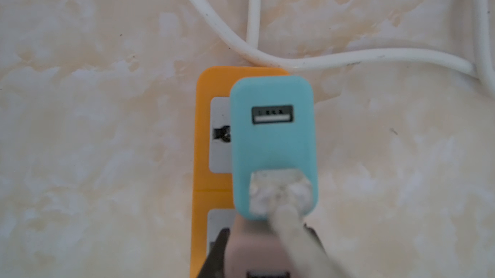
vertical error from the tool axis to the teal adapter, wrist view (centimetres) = up 5
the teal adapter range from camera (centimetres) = 8
